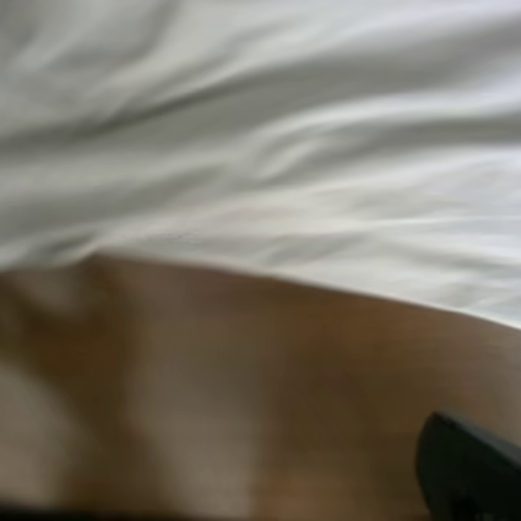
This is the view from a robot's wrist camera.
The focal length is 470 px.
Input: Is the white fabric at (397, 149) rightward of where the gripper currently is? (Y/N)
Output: Y
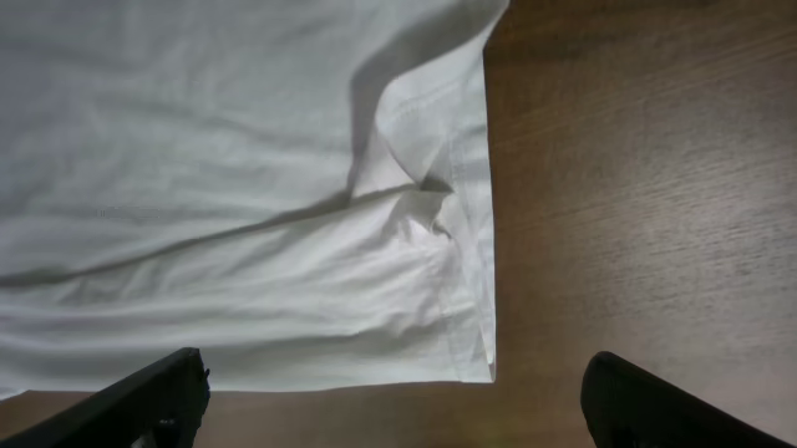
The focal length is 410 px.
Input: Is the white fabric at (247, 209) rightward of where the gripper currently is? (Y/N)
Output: N
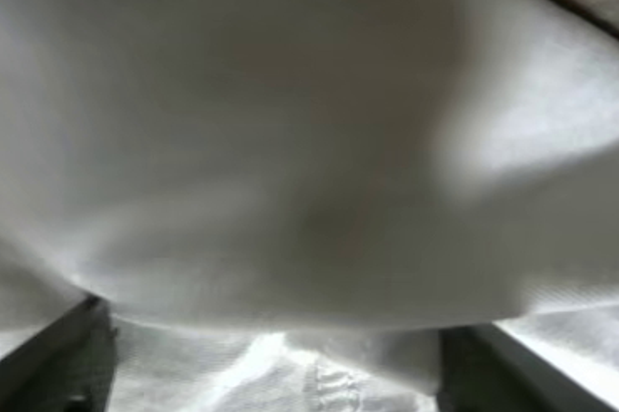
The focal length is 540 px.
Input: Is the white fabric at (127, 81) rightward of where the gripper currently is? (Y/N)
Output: N
